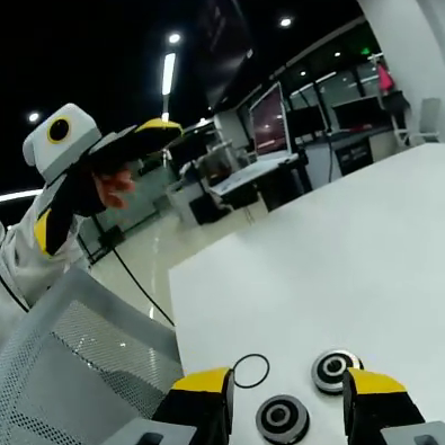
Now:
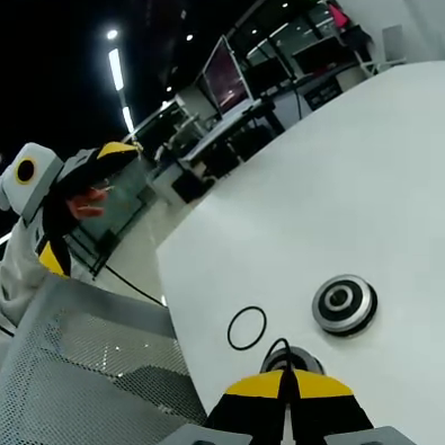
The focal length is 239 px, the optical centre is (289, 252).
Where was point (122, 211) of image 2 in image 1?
[135, 211]
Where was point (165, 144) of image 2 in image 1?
[193, 161]
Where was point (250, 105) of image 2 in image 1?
[287, 158]
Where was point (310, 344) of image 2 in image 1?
[305, 397]
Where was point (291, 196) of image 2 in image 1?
[308, 263]
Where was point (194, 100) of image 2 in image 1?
[231, 126]
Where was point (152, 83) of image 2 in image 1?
[197, 99]
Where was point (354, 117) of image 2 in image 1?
[379, 195]
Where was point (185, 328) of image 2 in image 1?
[190, 356]
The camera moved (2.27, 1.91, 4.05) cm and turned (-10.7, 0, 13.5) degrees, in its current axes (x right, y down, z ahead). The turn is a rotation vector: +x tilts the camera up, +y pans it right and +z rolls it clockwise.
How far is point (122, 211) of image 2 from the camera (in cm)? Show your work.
Match in image 1: (135, 211)
Lens distortion: too large to triangulate
Estimated depth ~ 413.4 cm
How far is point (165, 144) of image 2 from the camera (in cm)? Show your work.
Match in image 1: (193, 161)
Lens distortion: too large to triangulate
Estimated depth ~ 311.9 cm
